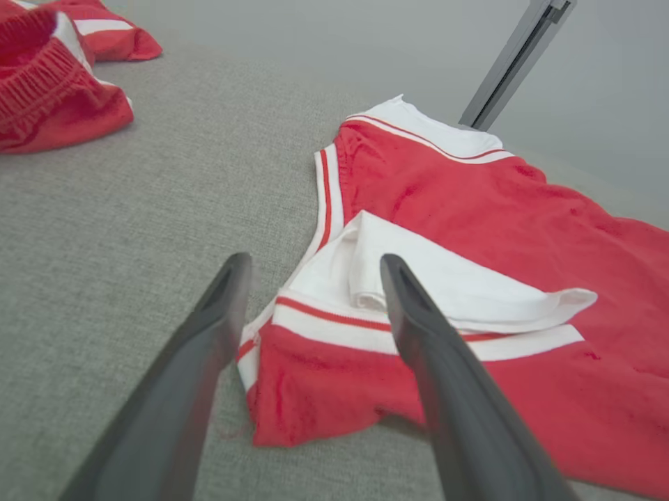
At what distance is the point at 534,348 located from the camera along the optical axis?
17.0cm

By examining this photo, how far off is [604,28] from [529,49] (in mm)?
116

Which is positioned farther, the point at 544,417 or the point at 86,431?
the point at 544,417

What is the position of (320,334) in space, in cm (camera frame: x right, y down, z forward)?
(-0.6, 3.5, 14.1)

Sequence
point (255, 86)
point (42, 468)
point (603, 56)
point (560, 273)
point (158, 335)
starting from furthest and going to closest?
point (603, 56), point (255, 86), point (560, 273), point (158, 335), point (42, 468)

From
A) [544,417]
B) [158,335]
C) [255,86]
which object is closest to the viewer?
[158,335]

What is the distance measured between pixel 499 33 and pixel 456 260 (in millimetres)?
585

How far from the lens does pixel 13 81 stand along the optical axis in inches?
5.66

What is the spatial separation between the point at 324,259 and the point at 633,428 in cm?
17.3

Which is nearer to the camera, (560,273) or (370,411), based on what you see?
(370,411)

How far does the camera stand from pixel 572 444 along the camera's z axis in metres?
0.156

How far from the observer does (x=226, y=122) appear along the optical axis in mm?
241

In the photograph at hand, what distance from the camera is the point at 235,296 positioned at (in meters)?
0.087

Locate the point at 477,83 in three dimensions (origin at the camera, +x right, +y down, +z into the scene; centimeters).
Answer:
(27.0, -31.6, 63.3)

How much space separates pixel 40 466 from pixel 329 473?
97 mm

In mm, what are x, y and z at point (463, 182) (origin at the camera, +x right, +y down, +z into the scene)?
(100, -52, 262)

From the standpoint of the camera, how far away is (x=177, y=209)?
17.7cm

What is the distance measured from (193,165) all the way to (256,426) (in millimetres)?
150

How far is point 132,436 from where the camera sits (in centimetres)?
5.5

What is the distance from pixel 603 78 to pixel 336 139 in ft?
2.144

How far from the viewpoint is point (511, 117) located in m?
0.671

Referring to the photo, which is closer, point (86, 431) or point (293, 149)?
point (86, 431)

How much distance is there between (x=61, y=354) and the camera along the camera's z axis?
124mm
